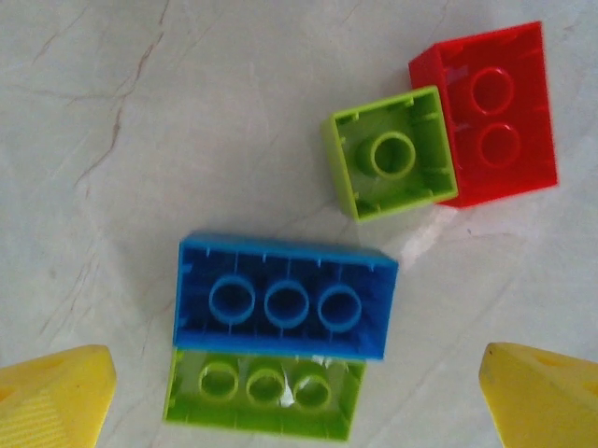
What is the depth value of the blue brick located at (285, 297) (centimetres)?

Roughly 11.7 cm.

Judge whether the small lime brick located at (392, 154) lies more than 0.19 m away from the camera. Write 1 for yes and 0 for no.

0

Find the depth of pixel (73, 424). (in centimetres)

Roughly 7.8 cm.

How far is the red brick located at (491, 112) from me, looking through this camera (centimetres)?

10.7 cm.

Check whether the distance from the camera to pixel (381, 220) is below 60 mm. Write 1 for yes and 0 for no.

0

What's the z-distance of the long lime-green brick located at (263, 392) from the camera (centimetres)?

Maybe 12.4 cm.

